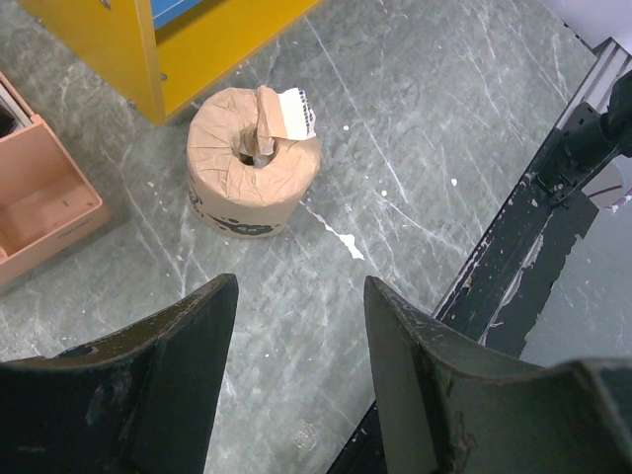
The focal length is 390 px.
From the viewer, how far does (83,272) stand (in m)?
0.358

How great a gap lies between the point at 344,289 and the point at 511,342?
21.8 centimetres

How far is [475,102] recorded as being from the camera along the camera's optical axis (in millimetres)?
558

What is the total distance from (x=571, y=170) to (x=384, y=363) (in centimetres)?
57.5

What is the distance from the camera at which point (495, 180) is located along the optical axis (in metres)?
0.529

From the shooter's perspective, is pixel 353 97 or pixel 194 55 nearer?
pixel 194 55

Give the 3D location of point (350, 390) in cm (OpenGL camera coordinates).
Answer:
(3.6, -15.6, -39.9)

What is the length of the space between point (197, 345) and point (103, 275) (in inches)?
12.06

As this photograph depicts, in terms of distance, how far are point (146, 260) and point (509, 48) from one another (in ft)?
2.038

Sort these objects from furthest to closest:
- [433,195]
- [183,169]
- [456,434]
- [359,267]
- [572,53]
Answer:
[572,53], [433,195], [359,267], [183,169], [456,434]

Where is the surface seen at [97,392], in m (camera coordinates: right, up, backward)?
(-0.034, -0.024, -0.059)

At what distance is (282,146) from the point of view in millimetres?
322

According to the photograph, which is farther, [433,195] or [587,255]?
[587,255]

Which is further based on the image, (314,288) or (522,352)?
(522,352)

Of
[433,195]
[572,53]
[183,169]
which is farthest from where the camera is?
[572,53]

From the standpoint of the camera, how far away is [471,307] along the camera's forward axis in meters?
0.464

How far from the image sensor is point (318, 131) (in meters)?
0.470

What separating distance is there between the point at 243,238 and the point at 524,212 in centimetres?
38.3

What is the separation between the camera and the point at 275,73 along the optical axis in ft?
1.556

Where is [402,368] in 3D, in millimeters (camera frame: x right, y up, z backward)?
(22, -33, -99)

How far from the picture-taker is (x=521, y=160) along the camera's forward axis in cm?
55.4

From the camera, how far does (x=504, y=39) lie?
24.20 inches

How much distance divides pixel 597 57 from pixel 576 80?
0.093m
